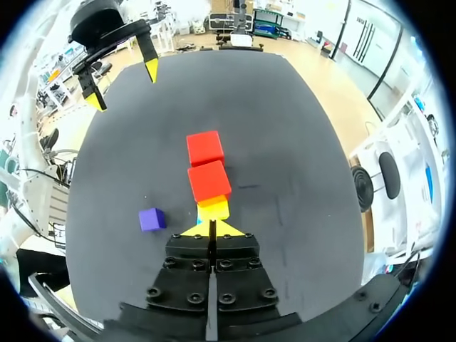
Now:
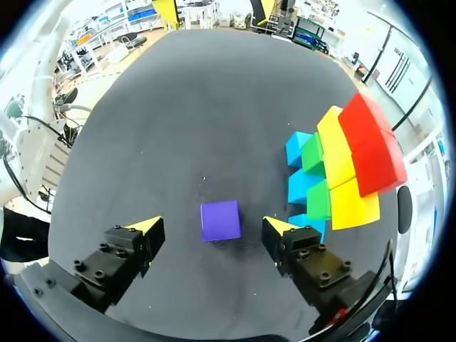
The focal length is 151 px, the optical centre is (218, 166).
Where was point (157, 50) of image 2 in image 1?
[112, 97]
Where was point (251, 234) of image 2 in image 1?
[175, 226]
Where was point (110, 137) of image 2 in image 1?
[92, 179]
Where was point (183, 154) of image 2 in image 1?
[133, 184]
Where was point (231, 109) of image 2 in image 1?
[159, 145]
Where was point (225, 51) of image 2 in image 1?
[161, 87]
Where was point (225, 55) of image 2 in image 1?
[160, 91]
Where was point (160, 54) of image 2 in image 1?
[114, 101]
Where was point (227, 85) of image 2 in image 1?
[158, 124]
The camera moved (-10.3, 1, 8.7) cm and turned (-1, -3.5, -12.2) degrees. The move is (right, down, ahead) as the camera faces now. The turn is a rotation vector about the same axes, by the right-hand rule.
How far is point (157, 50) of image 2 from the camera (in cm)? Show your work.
Same point in image 1: (112, 97)
Lens distortion: too large to triangulate
Estimated depth: about 28.6 cm
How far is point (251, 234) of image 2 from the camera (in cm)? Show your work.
Same point in image 1: (175, 226)
Lens distortion: too large to triangulate
Estimated depth: about 13.2 cm
